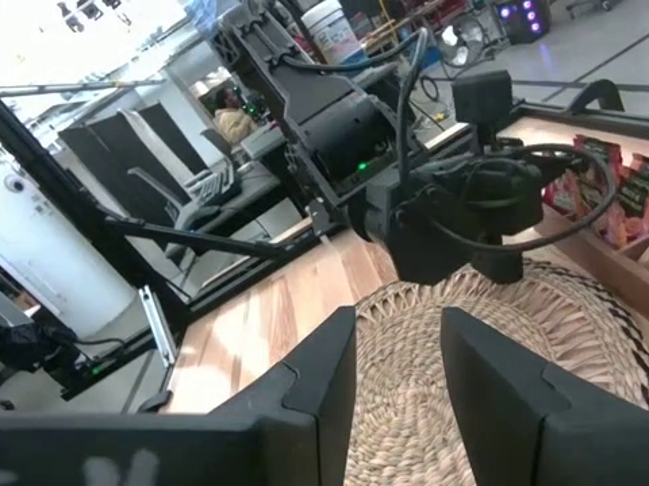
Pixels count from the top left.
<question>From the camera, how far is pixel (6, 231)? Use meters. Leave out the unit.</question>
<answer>3.672</answer>
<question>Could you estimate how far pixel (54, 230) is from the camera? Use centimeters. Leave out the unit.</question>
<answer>382.2</answer>
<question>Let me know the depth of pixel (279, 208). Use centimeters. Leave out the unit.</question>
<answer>113.7</answer>
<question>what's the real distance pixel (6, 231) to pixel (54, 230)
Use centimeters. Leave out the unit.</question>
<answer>32.4</answer>
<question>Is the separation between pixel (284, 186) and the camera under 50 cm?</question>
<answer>no</answer>
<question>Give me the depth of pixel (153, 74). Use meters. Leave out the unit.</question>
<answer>4.142</answer>
